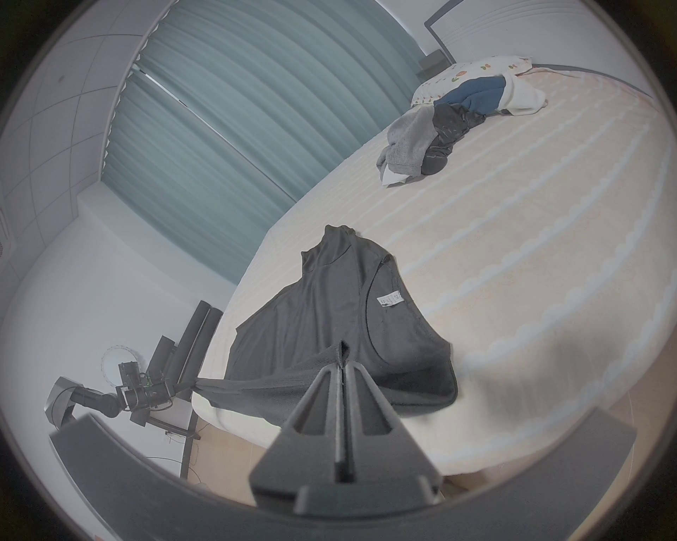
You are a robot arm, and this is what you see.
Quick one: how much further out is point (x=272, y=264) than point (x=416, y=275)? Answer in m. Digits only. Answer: 0.544
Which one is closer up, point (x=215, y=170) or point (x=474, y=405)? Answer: point (x=474, y=405)
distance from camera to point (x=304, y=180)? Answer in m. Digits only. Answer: 1.517
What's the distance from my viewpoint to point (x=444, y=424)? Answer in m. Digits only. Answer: 0.119
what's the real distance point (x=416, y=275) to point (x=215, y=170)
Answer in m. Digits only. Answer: 1.943
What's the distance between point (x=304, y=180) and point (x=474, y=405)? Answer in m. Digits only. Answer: 1.730
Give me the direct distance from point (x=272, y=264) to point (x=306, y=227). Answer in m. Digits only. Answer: 0.228
